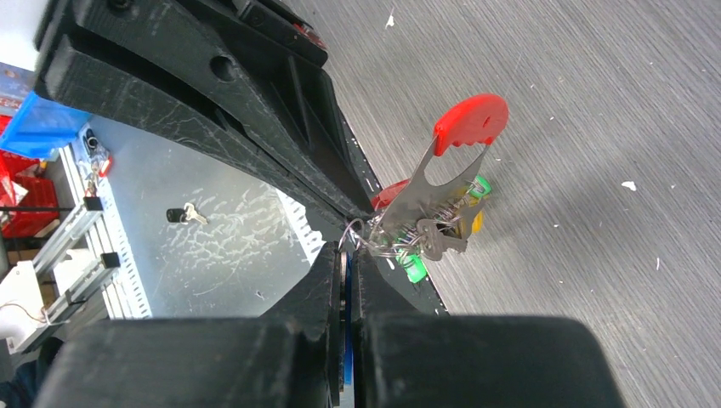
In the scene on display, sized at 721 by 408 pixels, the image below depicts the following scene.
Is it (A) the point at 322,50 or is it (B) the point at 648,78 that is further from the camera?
(B) the point at 648,78

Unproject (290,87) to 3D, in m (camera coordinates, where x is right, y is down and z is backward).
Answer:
(-0.029, -0.053, -0.160)

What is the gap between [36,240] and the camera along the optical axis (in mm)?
2378

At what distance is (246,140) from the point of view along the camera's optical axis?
0.463 feet

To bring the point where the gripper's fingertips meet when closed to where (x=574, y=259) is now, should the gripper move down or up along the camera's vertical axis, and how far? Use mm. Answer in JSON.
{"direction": "down", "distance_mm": 26}

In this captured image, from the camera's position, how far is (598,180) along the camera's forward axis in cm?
30.6

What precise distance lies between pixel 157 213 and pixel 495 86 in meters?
0.534

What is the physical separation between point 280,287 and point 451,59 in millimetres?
334

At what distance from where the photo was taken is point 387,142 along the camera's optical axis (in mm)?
400

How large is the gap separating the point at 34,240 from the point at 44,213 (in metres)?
0.184

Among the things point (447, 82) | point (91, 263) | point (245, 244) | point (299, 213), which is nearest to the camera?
point (447, 82)

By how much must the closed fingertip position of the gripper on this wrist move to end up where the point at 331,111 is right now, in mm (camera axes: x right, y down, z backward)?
(-9, -64, -26)

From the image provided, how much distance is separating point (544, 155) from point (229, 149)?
11.21 inches

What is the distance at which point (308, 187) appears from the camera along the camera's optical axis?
14.9cm

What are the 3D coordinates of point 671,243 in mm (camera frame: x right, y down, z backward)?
(246, 27, -284)

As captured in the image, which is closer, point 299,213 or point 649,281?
point 649,281

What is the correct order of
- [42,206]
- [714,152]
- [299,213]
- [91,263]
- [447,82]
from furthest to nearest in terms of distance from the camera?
[42,206] > [91,263] > [299,213] > [447,82] > [714,152]

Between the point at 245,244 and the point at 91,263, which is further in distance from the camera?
the point at 91,263

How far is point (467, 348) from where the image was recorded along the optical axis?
3.3cm

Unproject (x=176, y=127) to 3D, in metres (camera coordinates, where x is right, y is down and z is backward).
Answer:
(-0.068, -0.031, -0.138)

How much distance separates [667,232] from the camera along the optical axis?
0.934 ft

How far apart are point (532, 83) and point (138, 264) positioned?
2.114 ft

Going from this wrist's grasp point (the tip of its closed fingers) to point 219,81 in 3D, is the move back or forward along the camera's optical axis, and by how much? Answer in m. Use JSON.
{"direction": "back", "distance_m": 0.021}

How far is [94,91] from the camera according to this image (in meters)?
0.122

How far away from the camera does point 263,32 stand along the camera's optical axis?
0.149 meters

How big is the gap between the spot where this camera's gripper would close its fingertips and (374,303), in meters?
0.063

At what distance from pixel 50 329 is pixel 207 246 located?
0.532 metres
